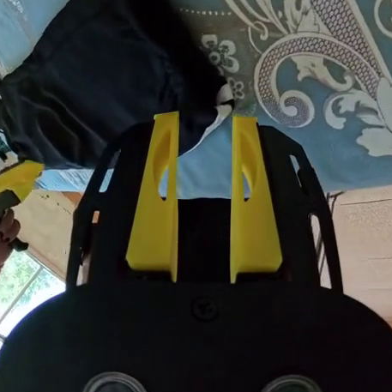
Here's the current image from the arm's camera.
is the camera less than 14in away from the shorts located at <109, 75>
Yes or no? Yes
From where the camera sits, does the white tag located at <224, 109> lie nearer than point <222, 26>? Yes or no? No
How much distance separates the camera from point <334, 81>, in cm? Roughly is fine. 11cm
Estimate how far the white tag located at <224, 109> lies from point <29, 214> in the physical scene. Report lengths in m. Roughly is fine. 3.13m
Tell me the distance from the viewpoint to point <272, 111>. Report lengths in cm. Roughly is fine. 15cm
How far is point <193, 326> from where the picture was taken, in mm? 52mm
